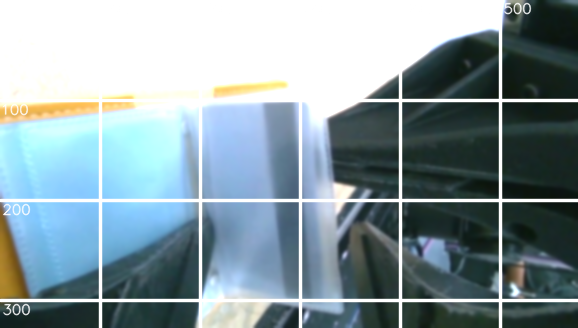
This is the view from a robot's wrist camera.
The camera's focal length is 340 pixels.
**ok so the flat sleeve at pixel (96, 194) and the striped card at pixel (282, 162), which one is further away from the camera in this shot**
striped card

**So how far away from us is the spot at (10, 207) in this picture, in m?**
0.089

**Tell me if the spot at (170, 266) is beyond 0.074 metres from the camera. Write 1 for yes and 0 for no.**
1

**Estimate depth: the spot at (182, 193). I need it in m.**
0.135

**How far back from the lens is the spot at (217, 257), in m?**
0.151

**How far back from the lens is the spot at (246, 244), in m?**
0.144

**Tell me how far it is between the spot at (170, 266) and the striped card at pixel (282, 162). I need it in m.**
0.056

